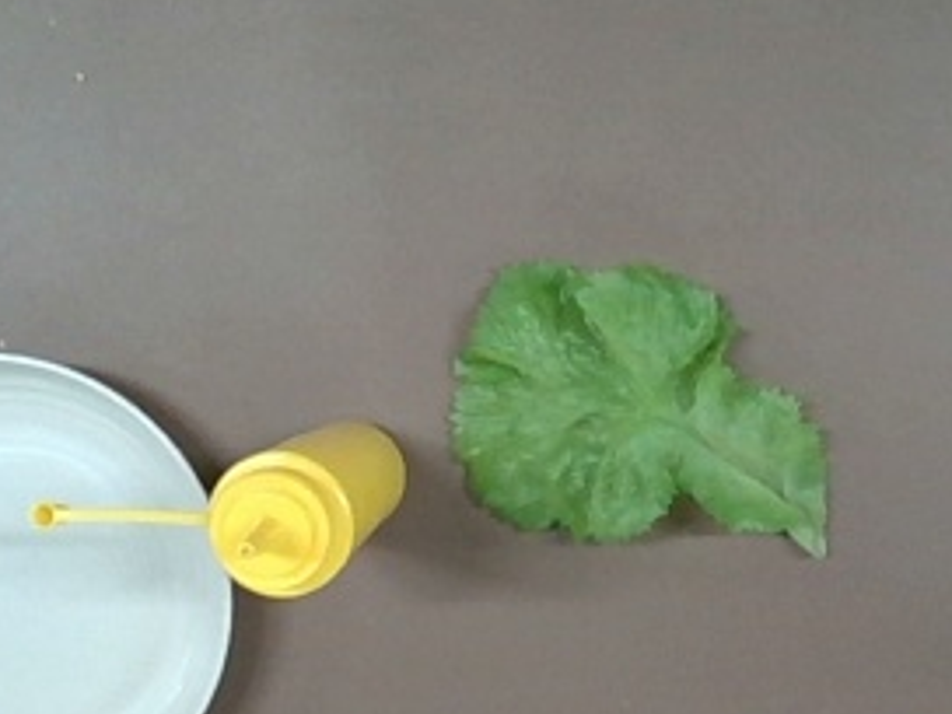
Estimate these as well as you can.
Prompt: 26 centimeters: is the leaf at (607, 407) wider than that? Return a boolean.
Response: false

